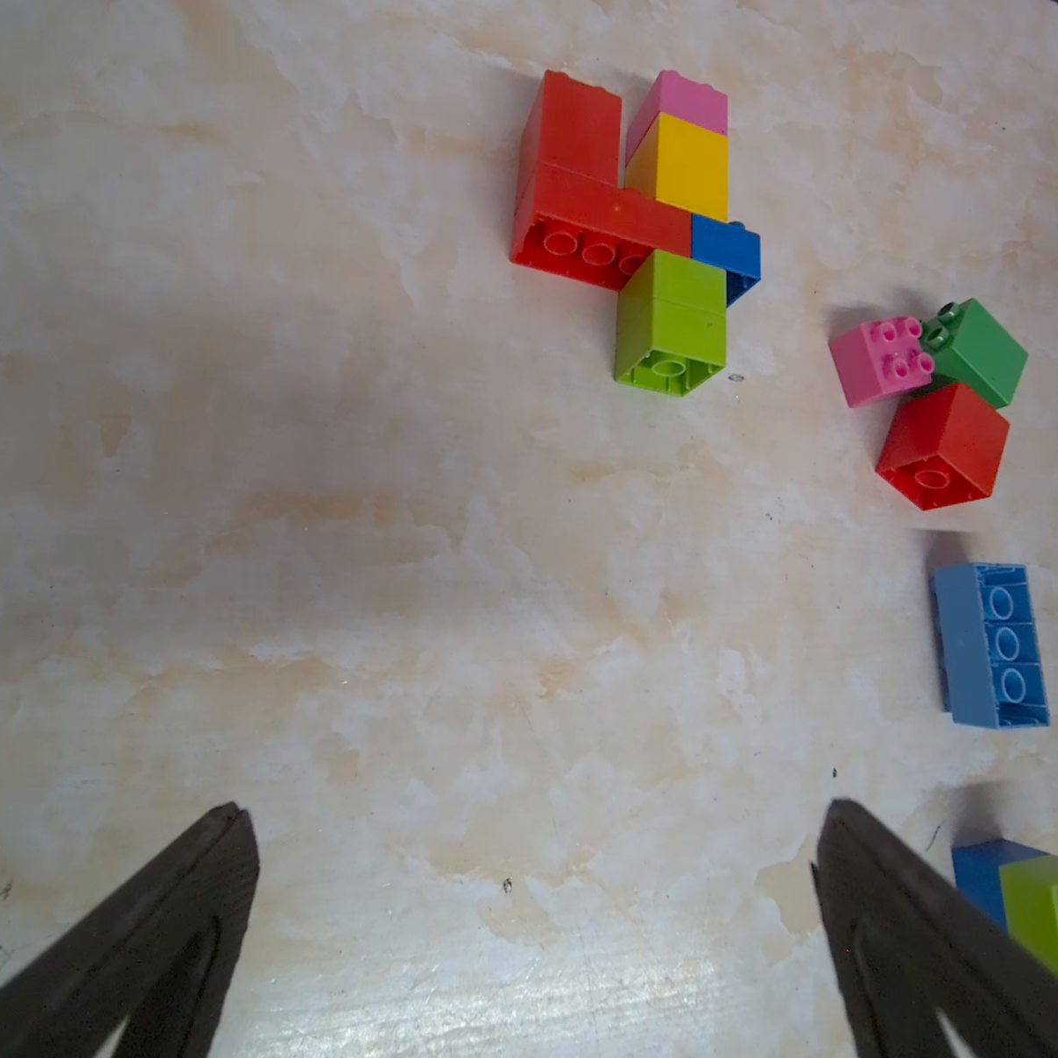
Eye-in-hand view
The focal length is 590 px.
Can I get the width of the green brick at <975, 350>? Around 3.5 cm, I'd say.
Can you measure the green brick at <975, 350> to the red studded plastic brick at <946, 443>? Around 4.9 cm, point to point.
